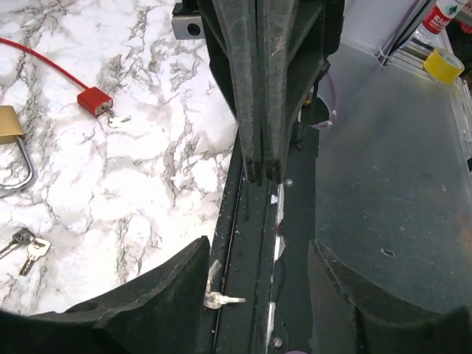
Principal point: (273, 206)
Q1. Please report the offset of the brass padlock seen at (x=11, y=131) from the fingertips as a signed x, y, z triple in millimetres along the camera axes x right, y down, z forward.
A1. -306, -109, 243

Q2. Measured from the gripper fingertips, where does the key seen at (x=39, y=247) sit? Use millimetres and the camera axes x right, y down, z forward, and give x, y, z.
A2. -249, 26, 210

